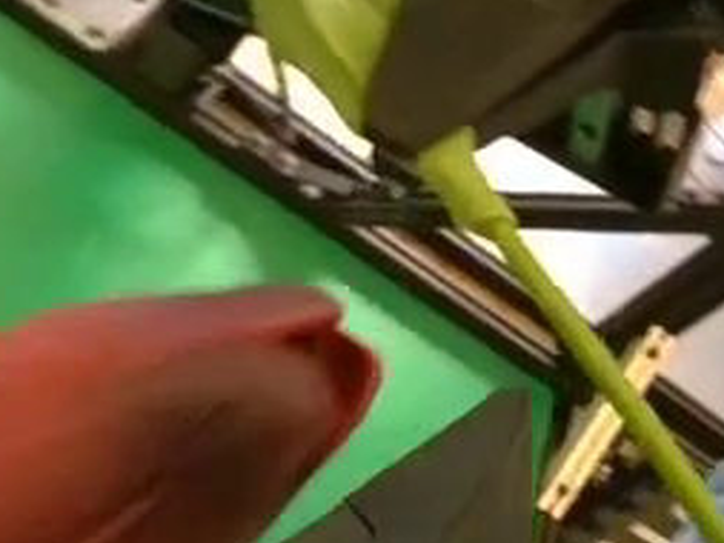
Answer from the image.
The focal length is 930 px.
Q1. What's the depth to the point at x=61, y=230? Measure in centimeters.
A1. 57.0

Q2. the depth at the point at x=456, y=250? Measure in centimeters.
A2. 70.6

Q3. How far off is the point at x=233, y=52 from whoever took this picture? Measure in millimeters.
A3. 631

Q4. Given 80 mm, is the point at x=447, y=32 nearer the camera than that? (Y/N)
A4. N

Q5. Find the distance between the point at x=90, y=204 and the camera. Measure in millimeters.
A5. 590

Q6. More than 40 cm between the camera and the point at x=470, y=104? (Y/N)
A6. N

